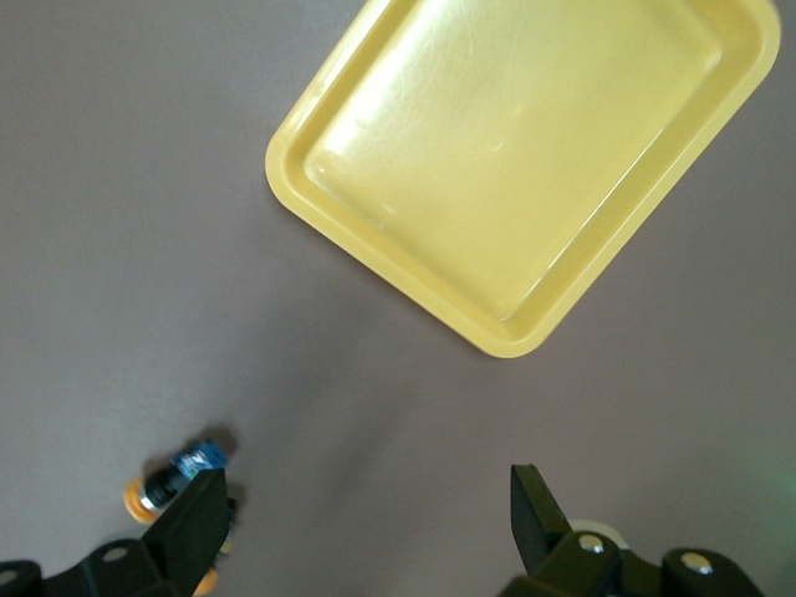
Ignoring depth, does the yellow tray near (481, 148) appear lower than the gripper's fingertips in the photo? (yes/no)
No.
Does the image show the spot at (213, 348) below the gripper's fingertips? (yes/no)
No.
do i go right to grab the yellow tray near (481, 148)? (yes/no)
Yes.
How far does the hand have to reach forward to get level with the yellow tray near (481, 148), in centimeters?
Approximately 23.4 cm.
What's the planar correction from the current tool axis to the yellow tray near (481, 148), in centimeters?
7.7 cm right and 15.4 cm up.
